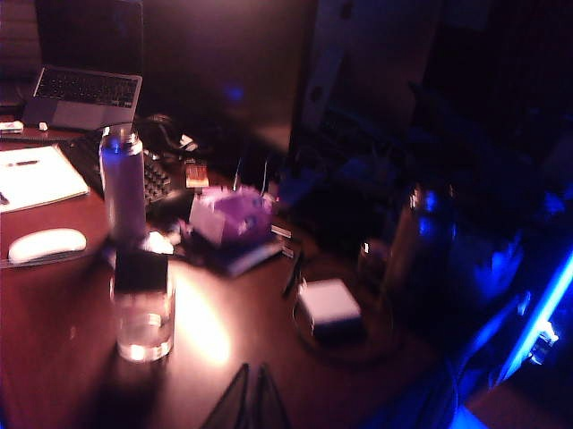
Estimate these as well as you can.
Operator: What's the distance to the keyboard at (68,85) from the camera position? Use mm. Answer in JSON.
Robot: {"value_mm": 1243}
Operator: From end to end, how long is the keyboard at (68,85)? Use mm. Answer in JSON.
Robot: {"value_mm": 280}
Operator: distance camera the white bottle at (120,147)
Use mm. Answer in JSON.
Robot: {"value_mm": 664}
